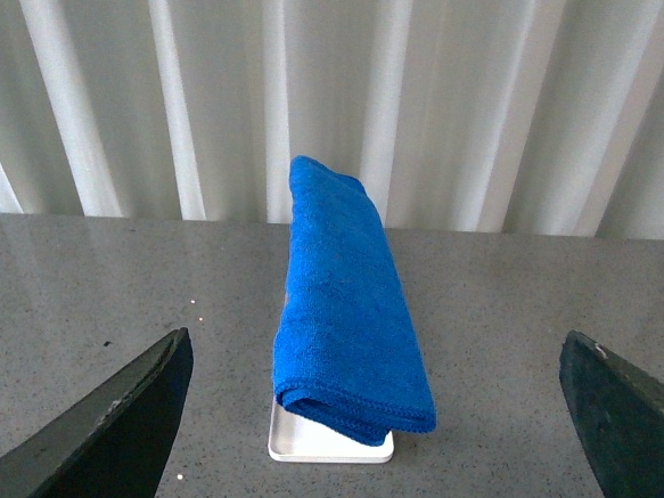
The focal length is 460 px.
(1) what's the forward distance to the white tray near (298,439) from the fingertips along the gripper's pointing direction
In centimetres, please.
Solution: about 18.0 centimetres
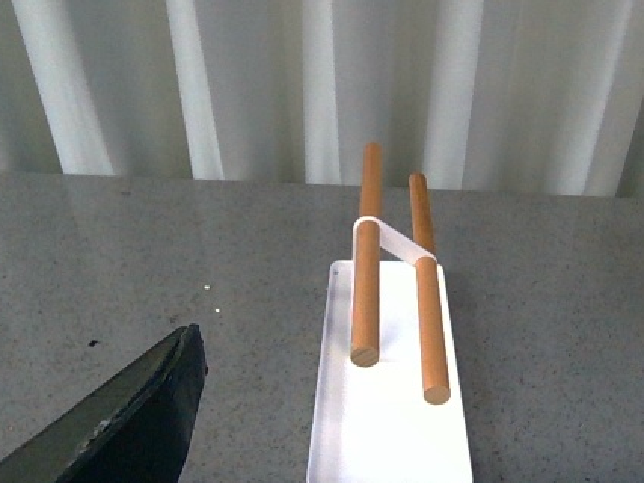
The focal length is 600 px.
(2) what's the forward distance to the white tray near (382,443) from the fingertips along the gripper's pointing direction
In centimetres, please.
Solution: about 20.1 centimetres
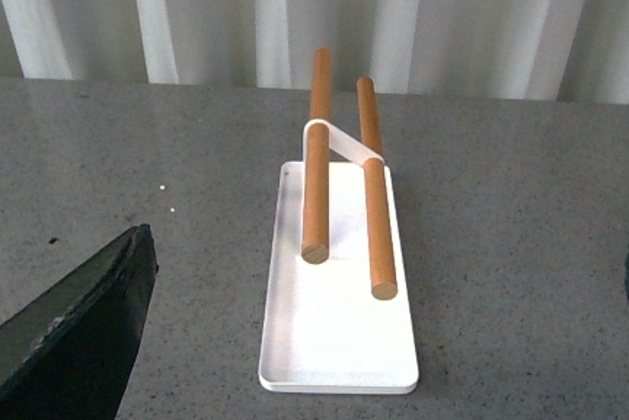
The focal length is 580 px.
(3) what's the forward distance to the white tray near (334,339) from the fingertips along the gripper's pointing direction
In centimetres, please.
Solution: about 20.2 centimetres
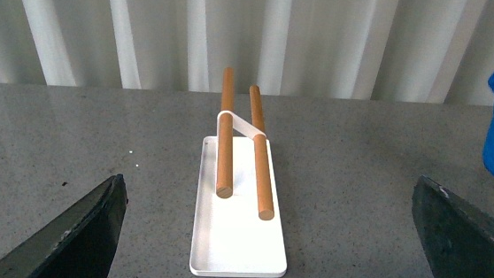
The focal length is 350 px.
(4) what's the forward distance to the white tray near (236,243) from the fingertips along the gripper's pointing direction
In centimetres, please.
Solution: about 20.2 centimetres
